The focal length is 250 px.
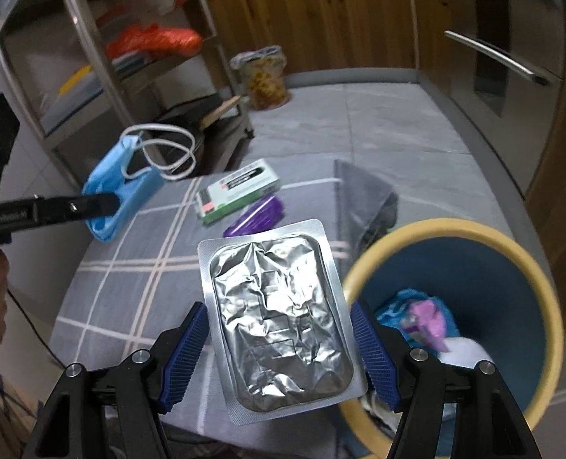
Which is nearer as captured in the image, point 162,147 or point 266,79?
point 162,147

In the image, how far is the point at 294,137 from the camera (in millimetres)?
933

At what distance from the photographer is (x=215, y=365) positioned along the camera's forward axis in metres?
0.230

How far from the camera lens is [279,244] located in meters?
0.130

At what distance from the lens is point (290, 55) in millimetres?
1160

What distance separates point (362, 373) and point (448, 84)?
1.099 meters

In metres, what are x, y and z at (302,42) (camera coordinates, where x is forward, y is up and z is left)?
(1.088, 1.007, -0.105)

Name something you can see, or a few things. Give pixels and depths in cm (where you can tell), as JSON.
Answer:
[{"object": "crumpled silver foil blister pack", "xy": [277, 320], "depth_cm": 11.1}, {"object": "steel shelf rack", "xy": [101, 64], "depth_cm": 28.5}, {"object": "bin", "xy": [545, 299]}, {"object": "patterned bag", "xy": [265, 77], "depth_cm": 103.8}]

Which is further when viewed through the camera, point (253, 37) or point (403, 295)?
point (253, 37)

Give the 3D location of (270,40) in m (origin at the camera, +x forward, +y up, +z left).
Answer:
(1.100, 1.030, 0.064)

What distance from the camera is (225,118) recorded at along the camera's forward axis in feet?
3.082

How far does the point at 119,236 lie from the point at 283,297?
43.6 cm

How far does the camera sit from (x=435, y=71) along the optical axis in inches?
32.62

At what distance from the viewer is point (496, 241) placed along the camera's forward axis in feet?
0.682

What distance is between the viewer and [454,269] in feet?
0.863

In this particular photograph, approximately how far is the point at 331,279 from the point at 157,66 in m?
0.576

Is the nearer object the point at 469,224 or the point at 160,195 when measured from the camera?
the point at 469,224

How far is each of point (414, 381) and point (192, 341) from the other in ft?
0.273
